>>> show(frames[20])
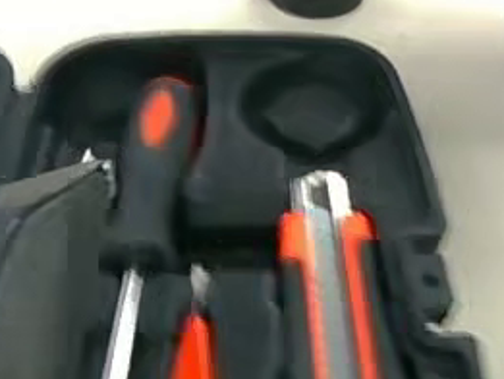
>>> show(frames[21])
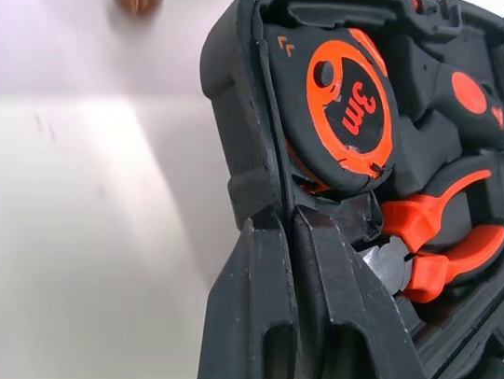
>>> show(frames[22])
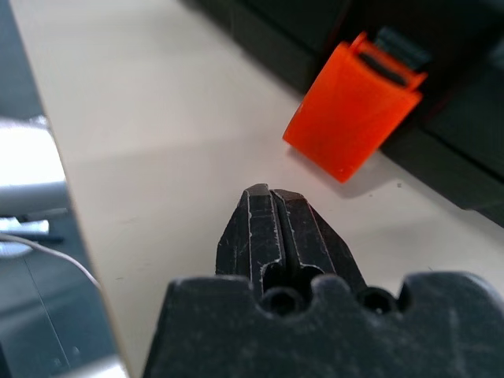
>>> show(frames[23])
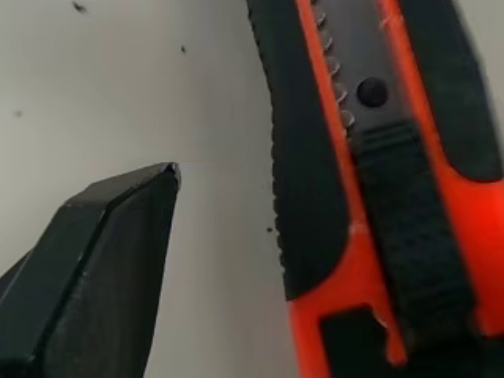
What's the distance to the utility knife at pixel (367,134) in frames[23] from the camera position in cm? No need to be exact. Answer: 9
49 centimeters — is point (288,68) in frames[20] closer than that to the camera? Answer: Yes
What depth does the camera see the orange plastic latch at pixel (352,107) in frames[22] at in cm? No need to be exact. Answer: 9
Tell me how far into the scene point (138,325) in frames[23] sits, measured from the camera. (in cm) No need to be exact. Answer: 8
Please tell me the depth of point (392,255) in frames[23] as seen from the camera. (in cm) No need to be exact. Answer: 9
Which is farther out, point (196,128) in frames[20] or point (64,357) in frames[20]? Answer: point (196,128) in frames[20]
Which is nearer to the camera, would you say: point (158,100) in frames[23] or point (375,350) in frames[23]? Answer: point (375,350) in frames[23]
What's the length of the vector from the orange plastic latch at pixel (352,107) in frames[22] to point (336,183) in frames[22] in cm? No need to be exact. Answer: 4
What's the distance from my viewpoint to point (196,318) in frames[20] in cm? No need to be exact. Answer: 23
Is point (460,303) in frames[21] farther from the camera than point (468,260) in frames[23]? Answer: Yes
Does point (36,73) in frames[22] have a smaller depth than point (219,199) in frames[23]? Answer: No
